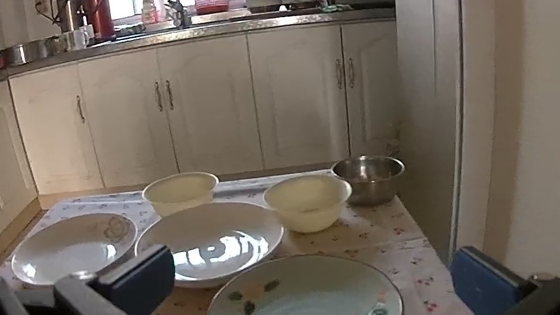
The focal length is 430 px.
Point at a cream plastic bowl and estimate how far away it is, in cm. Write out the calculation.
Location: (303, 197)
Opposite edges: (269, 207), (346, 201)
Size in the image = √((346 - 269)² + (207 - 201)²) = 77 px
Physical size ≈ 9.2 cm
Depth = focal length × physical size / size in the image = 430 × 9.2 / 77 = 51.4 cm
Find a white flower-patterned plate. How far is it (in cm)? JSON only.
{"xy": [300, 310], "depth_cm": 35.2}
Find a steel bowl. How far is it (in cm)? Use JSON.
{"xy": [373, 178], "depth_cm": 55.7}
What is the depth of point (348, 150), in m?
1.789
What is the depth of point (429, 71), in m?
1.053
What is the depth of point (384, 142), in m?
1.789
